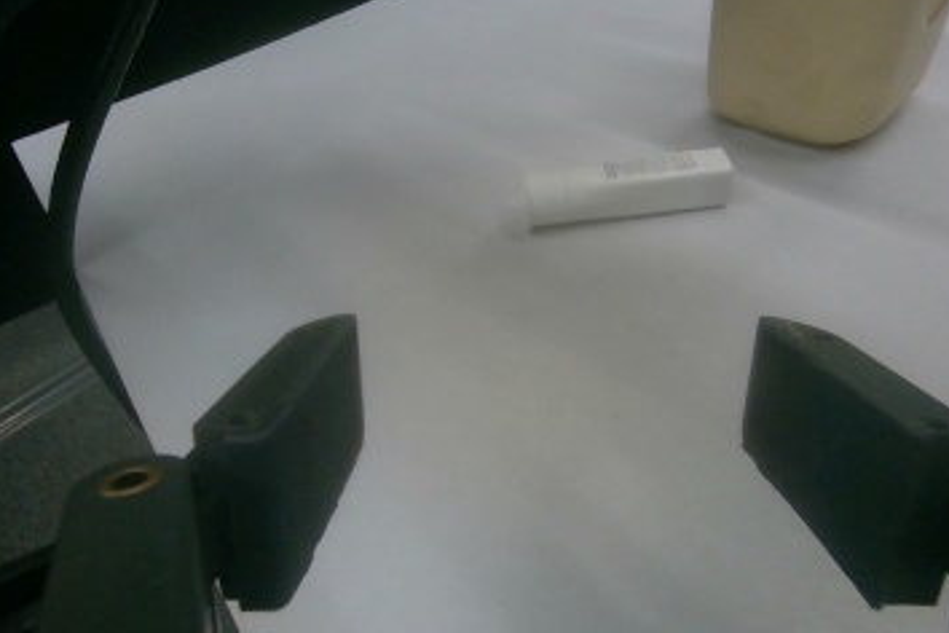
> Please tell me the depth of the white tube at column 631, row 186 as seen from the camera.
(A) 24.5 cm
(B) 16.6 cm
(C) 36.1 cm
(A)
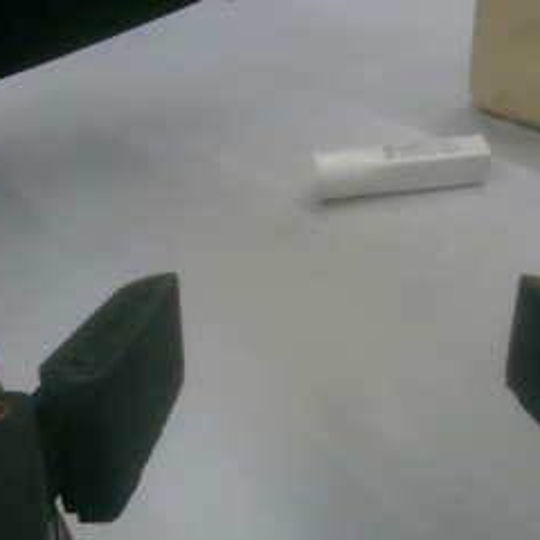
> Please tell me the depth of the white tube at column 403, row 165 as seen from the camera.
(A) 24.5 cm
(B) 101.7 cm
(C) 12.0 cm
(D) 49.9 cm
(A)
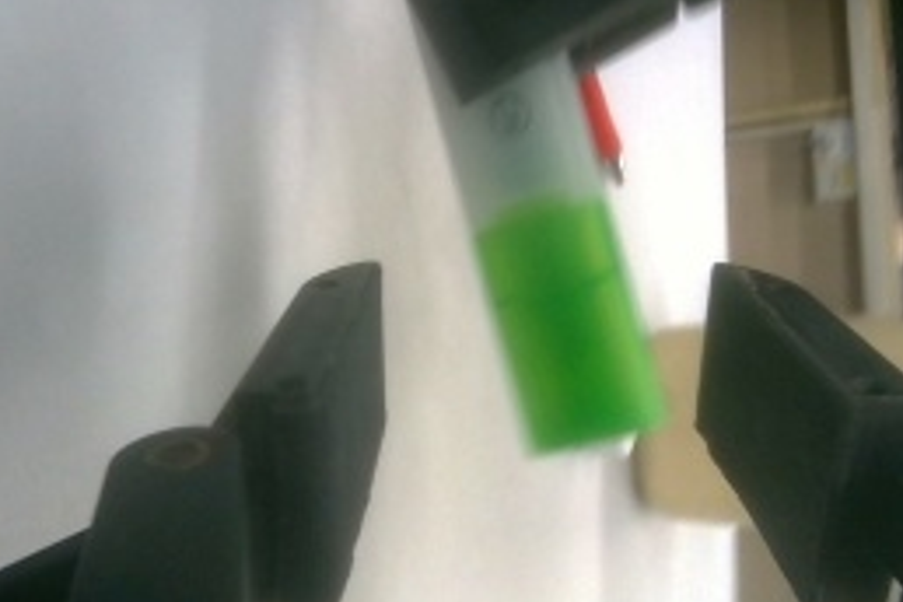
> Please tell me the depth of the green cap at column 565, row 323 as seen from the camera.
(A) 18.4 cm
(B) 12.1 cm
(B)
